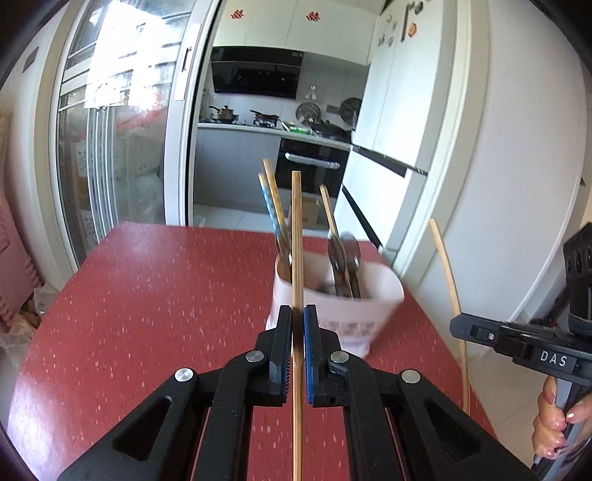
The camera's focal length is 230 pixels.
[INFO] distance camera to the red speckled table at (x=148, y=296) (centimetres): 32.6
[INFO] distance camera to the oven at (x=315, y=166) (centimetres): 183.5
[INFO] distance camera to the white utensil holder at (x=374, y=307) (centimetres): 24.2
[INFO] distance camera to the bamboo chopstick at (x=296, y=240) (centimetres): 13.8
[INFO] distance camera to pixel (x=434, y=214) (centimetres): 48.5
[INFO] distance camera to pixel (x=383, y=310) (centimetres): 24.5
